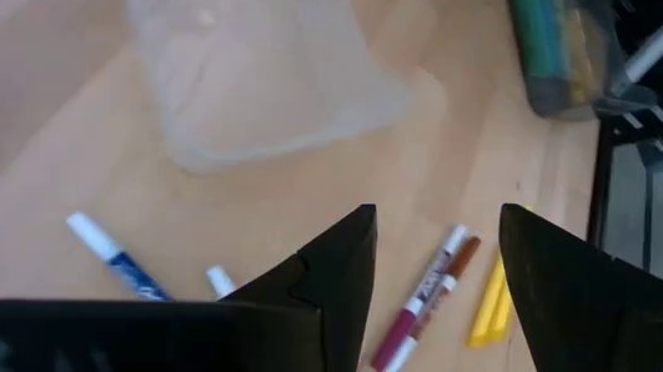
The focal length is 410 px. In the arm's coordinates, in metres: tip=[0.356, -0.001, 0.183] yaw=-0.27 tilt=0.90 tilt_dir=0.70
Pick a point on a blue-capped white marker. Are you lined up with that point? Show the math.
Blue-capped white marker: at (93, 235)
Going straight down, the gripper lands at: (233, 267)
Error right in the picture ≈ -0.076 m
Error up in the picture ≈ 0.012 m
Picture right, in the arm's axes = (cos(yaw), sin(yaw)) = (cos(-0.27), sin(-0.27)) = (0.964, -0.267)
Picture up, in the arm's axes = (-sin(yaw), cos(yaw)) = (0.267, 0.964)
Move = error right × picture right + error up × picture up = -0.076 × (0.964, -0.267) + 0.012 × (0.267, 0.964) = (-0.070, 0.032) m
New position = tip + move = (0.356, -0.001) + (-0.070, 0.032) = (0.286, 0.031) m
Distance to move = √((-0.070)² + 0.032²) = 0.077 m
Lined up (within 0.02 m)? 0.077 ≥ 0.02, so no
